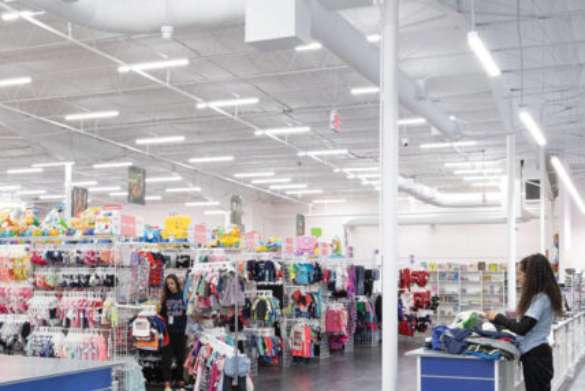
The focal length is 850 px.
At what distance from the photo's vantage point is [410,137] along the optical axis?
2433cm

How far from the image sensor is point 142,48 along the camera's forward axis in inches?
665

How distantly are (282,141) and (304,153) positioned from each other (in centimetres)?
208

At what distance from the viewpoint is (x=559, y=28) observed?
16.3 meters

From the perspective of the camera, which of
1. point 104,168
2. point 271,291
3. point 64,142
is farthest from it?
point 104,168

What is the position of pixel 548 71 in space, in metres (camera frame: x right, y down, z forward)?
(5.09, -2.49, 18.84)

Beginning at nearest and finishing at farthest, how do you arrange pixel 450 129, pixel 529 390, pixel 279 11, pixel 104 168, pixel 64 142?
pixel 529 390
pixel 279 11
pixel 450 129
pixel 64 142
pixel 104 168

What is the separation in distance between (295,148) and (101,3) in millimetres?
15479

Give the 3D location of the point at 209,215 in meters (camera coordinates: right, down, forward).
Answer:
(-3.83, 0.91, 39.20)

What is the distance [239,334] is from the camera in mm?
13150

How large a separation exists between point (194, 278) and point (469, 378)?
481 centimetres

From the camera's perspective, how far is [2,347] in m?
9.42

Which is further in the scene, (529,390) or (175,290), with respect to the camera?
(175,290)

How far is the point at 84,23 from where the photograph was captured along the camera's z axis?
1082 cm

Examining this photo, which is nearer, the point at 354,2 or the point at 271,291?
the point at 354,2

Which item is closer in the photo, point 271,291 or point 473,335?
point 473,335

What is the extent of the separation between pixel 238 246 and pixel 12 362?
309 inches

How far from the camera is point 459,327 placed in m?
7.28

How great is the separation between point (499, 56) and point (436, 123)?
1719mm

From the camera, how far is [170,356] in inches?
441

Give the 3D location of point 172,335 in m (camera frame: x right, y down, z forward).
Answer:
(-1.58, 1.86, 11.14)

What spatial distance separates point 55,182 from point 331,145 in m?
11.7

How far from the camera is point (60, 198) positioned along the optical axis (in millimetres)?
34522
